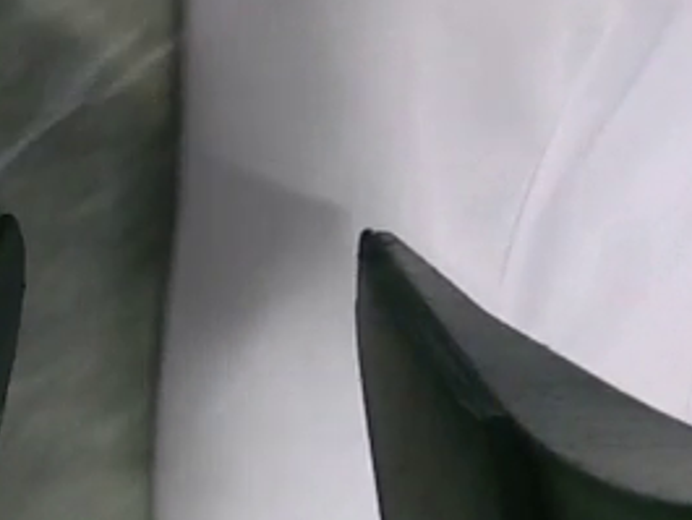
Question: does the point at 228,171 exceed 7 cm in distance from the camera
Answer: Yes.

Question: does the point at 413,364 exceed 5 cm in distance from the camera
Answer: Yes.

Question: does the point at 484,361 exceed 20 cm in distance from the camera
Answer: No.

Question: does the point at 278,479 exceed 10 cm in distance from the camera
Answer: Yes.

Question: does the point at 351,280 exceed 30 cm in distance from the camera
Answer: No.

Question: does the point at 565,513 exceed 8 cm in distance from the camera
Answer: No.

